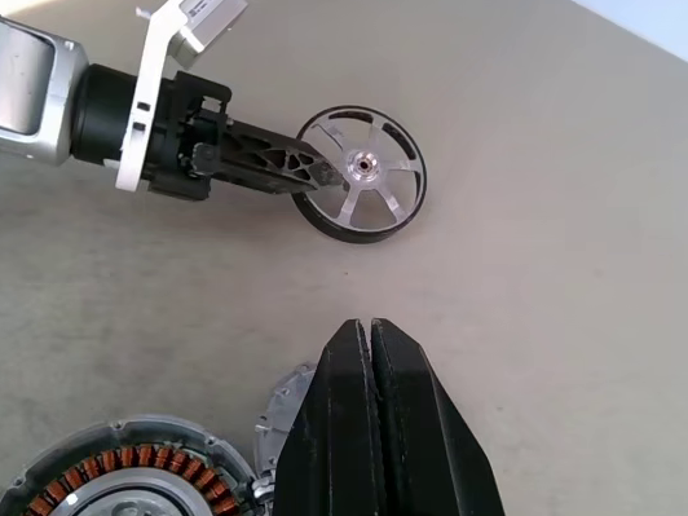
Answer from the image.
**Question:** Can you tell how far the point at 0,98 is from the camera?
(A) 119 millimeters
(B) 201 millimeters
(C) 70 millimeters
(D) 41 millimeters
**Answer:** (B)

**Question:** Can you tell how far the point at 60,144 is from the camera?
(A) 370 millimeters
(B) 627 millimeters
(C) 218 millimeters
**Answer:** (C)

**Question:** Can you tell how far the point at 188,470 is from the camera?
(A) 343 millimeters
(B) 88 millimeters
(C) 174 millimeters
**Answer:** (C)

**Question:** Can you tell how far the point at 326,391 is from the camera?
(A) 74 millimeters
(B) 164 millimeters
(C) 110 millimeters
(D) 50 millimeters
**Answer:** (A)

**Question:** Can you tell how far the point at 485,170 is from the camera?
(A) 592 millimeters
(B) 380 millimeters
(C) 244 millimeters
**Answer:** (B)

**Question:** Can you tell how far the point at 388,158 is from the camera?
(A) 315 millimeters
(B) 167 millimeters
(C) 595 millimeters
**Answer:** (A)

